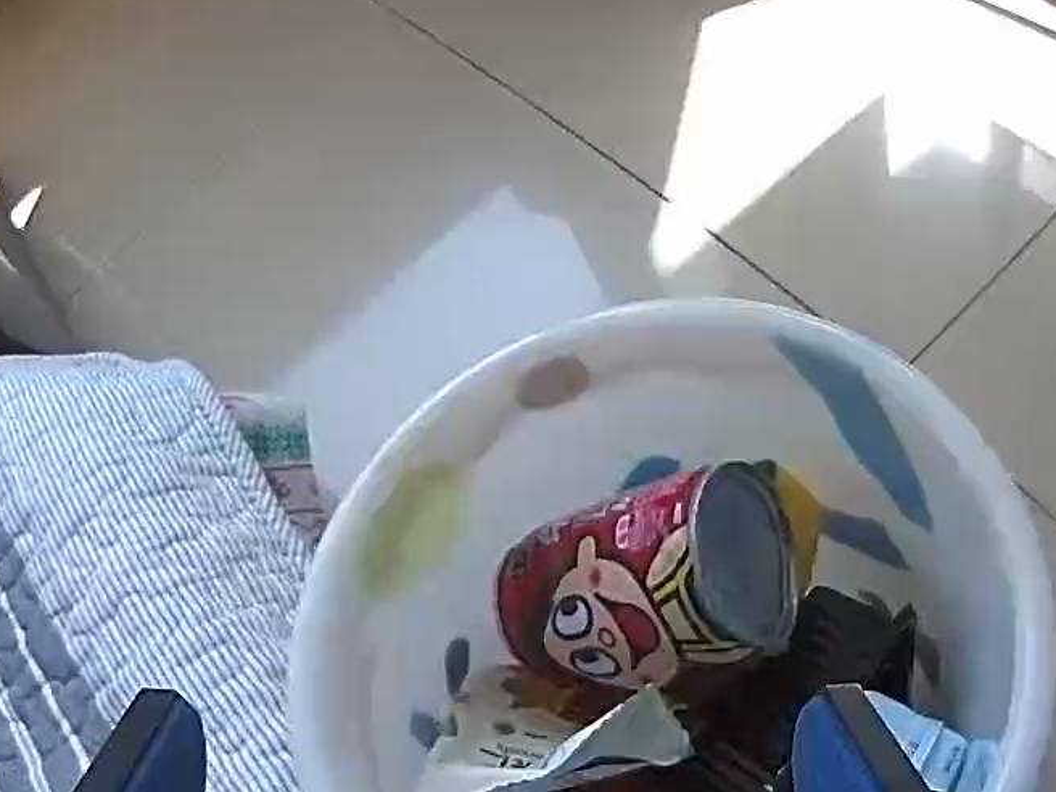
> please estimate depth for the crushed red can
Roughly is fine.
251 millimeters
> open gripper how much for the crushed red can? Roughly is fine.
52 millimeters
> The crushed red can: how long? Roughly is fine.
88 millimeters
